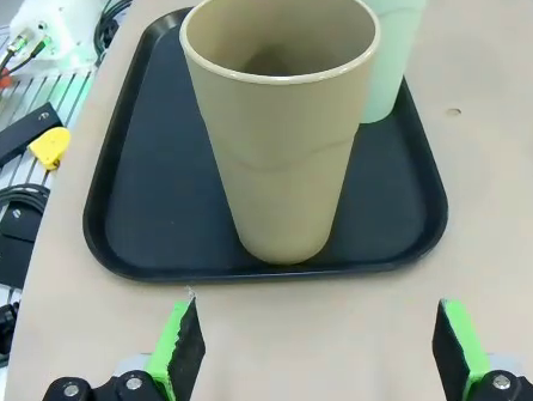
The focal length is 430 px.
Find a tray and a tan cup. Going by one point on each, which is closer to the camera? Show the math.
Tray: pixel (158, 224), depth ≈ 29.3 cm
Tan cup: pixel (280, 53), depth ≈ 22.7 cm
Depths: 22.7 < 29.3
Closer to the camera: tan cup
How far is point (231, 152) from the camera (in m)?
0.19
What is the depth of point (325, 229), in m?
0.27
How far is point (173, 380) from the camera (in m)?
0.10
